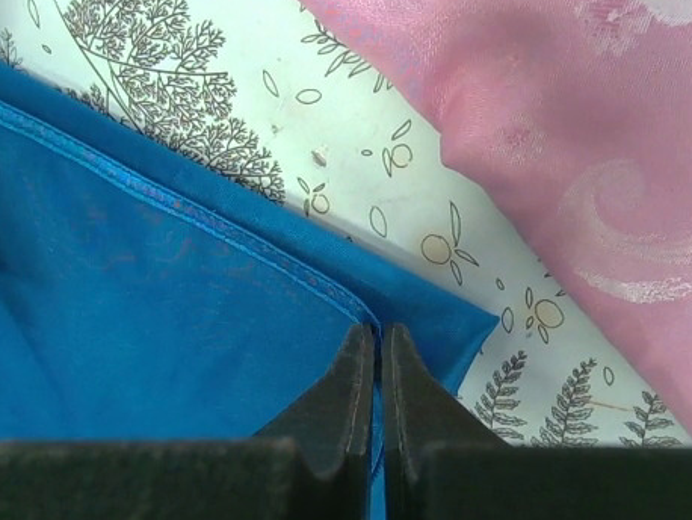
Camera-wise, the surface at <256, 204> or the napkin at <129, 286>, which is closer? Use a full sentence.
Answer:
Comparing the surface at <256, 204> and the napkin at <129, 286>, the smaller distance from the camera belongs to the surface at <256, 204>.
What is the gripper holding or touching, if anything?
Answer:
The gripper's tips are at the stitched edge of the blue cloth, near its corner.
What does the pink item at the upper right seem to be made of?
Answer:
Thin woven fabric
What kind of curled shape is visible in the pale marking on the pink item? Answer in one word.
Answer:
Swirl
